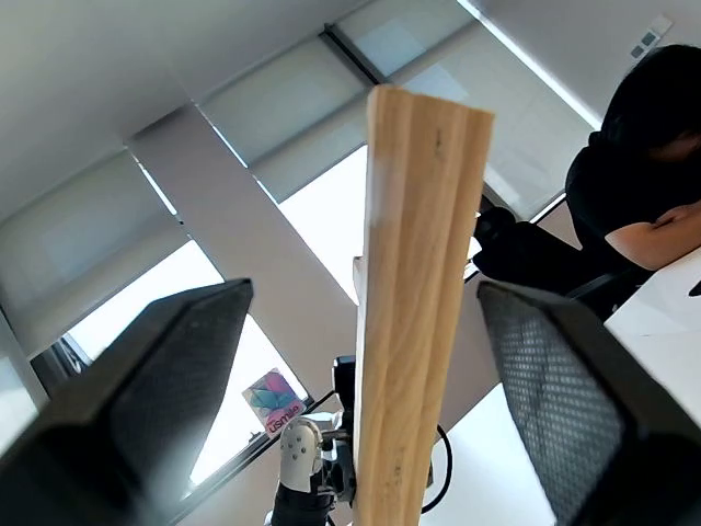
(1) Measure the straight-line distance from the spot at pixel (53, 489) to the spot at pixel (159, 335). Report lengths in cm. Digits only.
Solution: 2.5
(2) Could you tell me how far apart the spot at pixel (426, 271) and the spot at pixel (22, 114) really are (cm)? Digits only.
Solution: 223.0
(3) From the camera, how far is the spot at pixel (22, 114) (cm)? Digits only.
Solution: 149.7
